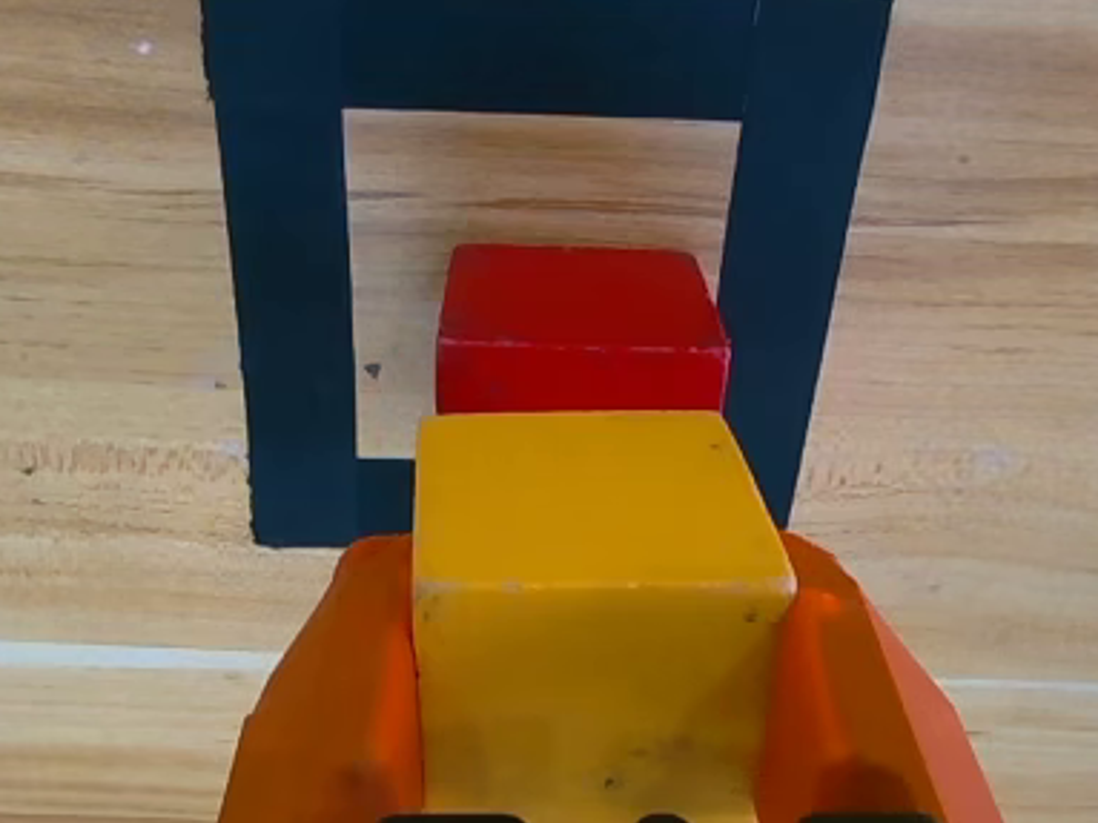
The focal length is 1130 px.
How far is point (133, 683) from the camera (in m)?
0.237
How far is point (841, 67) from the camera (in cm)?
17.1
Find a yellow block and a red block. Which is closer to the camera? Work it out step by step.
Yellow block: at (603, 572), depth ≈ 11.8 cm
Red block: at (551, 328), depth ≈ 15.7 cm
Depths: 11.8 < 15.7
Answer: yellow block
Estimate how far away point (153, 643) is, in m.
0.230
